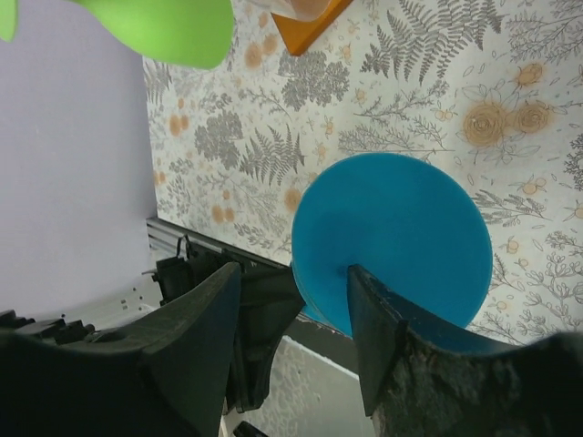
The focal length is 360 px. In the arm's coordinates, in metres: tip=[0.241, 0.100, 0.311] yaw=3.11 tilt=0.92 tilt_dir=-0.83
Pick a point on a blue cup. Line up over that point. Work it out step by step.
Blue cup: pixel (387, 213)
Going straight down, the gripper lands at: (320, 255)
Error right in the picture ≈ 0.020 m
Error up in the picture ≈ 0.020 m
Picture right, in the arm's axes = (cos(yaw), sin(yaw)) = (cos(3.11), sin(3.11)) = (-1.000, 0.032)
Picture up, in the arm's axes = (-sin(yaw), cos(yaw)) = (-0.032, -1.000)
Move = error right * picture right + error up * picture up = 0.020 * (-1.000, 0.032) + 0.020 * (-0.032, -1.000) = (-0.021, -0.019) m
Target = tip + move = (0.241, 0.100) + (-0.021, -0.019) = (0.220, 0.081) m
Distance to move = sqrt((-0.021)^2 + (-0.019)^2) = 0.028 m
Lined up before the move (within 0.02 m)? 0.028 >= 0.02, so no
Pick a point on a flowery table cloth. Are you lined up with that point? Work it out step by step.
Flowery table cloth: pixel (466, 86)
Going straight down, the gripper lands at: (320, 255)
Error right in the picture ≈ -0.039 m (measured in the arm's xy plane; from this camera angle, the point appears right of the landing spot)
Error up in the picture ≈ 0.097 m
Picture right, in the arm's axes = (cos(yaw), sin(yaw)) = (cos(3.11), sin(3.11)) = (-1.000, 0.032)
Picture up, in the arm's axes = (-sin(yaw), cos(yaw)) = (-0.032, -1.000)
Move = error right * picture right + error up * picture up = -0.039 * (-1.000, 0.032) + 0.097 * (-0.032, -1.000) = (0.036, -0.098) m
Target = tip + move = (0.241, 0.100) + (0.036, -0.098) = (0.277, 0.002) m
Distance to move = sqrt(0.036^2 + (-0.098)^2) = 0.104 m
Lined up (within 0.02 m)? 0.104 >= 0.02, so no
